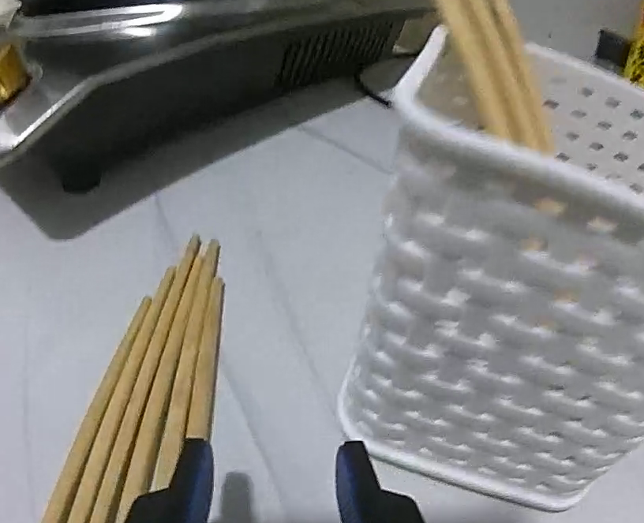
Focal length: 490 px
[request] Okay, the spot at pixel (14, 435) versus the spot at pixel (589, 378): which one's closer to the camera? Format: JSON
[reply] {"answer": "spot at pixel (589, 378)"}
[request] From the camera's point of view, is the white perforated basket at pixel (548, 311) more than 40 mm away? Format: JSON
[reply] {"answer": true}
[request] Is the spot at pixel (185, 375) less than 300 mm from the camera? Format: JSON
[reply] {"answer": true}
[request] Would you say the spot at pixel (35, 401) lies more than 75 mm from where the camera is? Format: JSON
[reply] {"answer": true}
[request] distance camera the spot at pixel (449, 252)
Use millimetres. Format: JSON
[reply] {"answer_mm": 96}
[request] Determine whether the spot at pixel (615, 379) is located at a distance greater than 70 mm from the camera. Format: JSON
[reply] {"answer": true}
